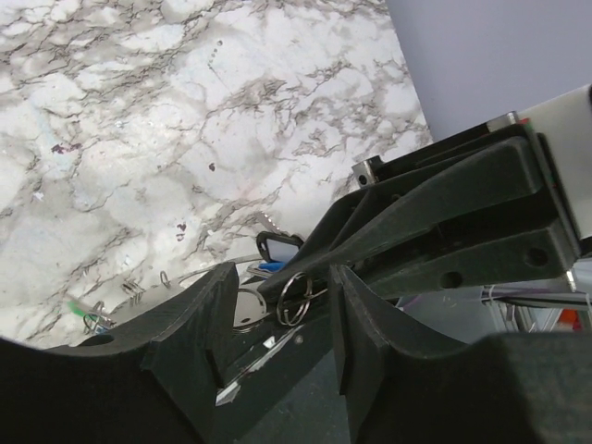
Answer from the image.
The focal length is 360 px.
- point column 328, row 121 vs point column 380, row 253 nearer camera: point column 380, row 253
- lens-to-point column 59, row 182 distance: 33.1 centimetres
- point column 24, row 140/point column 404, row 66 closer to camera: point column 24, row 140
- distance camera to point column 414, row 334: 7.6 centimetres
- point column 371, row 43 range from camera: 61.3 centimetres
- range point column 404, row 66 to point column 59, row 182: 59.3 centimetres
